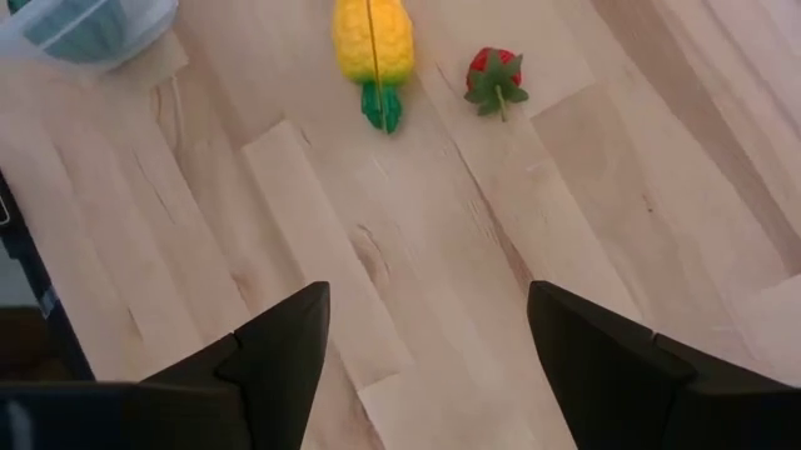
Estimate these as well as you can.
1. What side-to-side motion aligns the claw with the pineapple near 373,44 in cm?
2.5 centimeters to the left
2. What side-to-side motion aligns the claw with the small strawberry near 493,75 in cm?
4.3 centimeters to the right
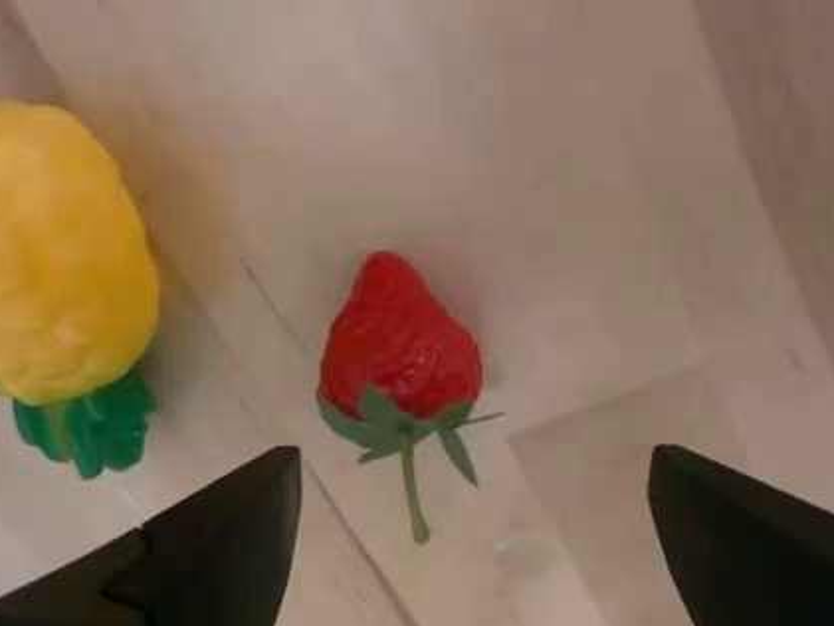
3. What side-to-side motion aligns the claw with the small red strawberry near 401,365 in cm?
1.5 centimeters to the left
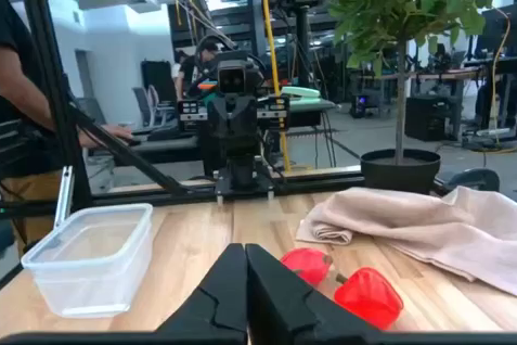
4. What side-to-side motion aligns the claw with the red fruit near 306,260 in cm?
9.4 centimeters to the right
